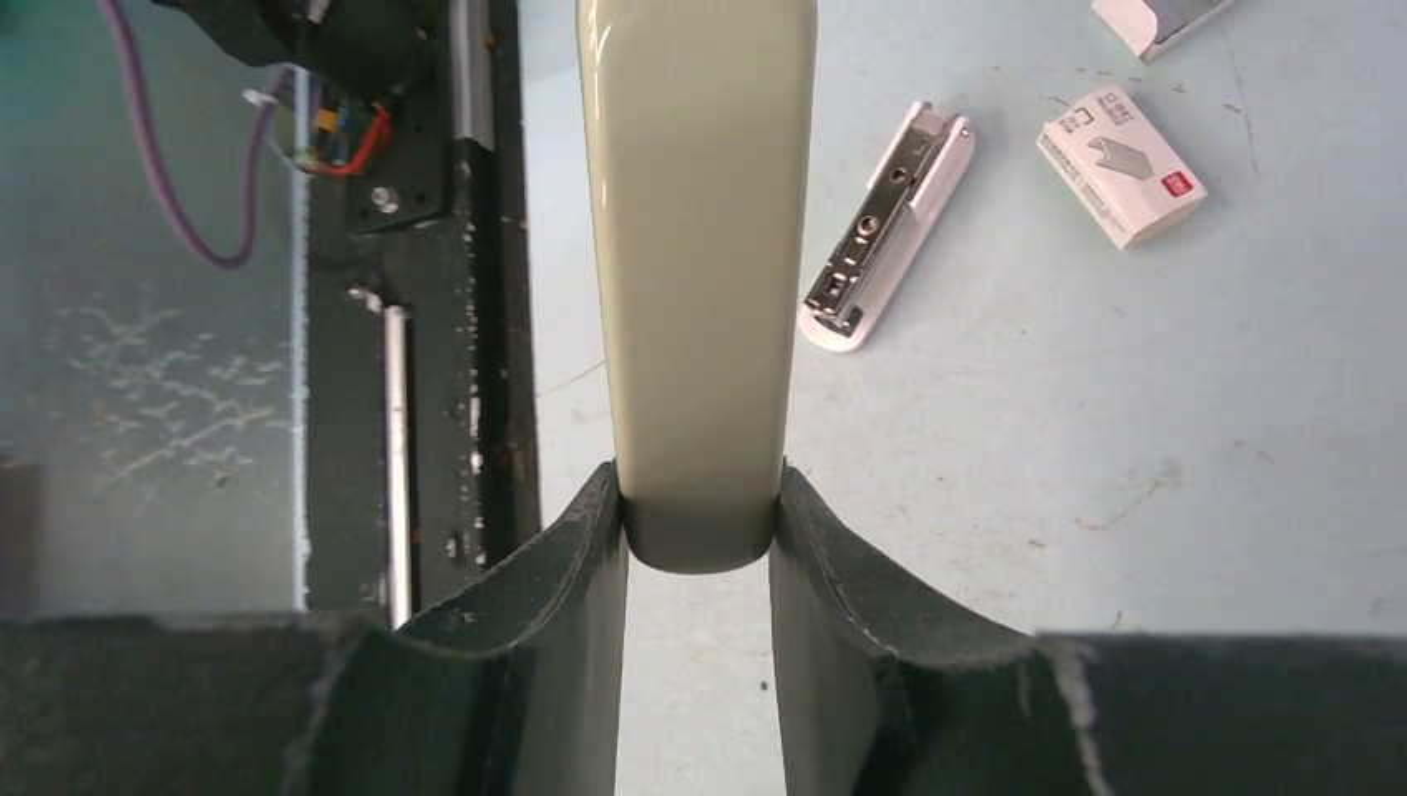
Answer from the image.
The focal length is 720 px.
length (the box at (1140, 191)): 5.6 centimeters.
